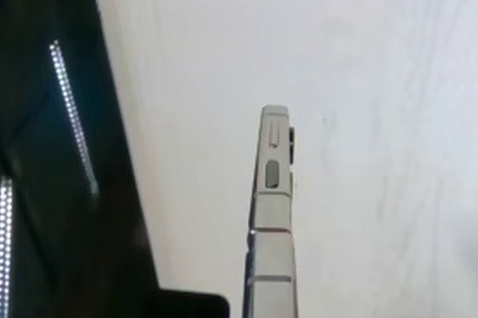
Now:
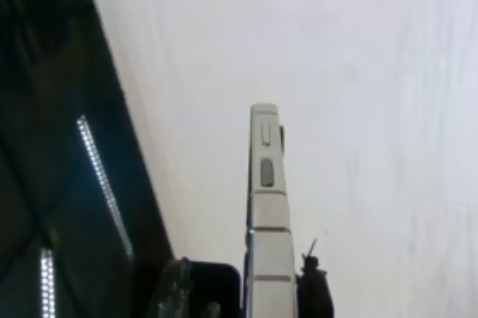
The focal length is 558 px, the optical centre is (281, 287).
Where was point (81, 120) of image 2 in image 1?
[54, 45]
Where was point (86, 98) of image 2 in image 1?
[62, 22]
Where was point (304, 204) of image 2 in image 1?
hidden
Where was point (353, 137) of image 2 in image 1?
[334, 93]
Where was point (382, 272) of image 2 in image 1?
[348, 234]
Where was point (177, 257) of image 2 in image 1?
[143, 203]
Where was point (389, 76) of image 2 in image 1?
[377, 33]
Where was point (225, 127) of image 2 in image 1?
[204, 67]
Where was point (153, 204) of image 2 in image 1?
[123, 140]
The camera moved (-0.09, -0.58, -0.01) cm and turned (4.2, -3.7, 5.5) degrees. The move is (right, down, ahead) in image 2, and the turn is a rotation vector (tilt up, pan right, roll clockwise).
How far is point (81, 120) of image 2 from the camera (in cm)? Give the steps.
In image 1: (54, 45)
Lens distortion: small
With the camera's turn undone = (54, 45) rotated by (-4.2, 3.7, -5.5) degrees = (81, 117)
Parallax in y = 117 - 120 = -3 px, too small to triangulate
Depth by eye: about 47.9 cm
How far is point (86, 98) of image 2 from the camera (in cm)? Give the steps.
In image 1: (62, 22)
Lens distortion: small
With the camera's turn undone = (62, 22) rotated by (-4.2, 3.7, -5.5) degrees = (87, 95)
Parallax in y = 95 - 98 = -3 px, too small to triangulate
Depth by eye: about 46.7 cm
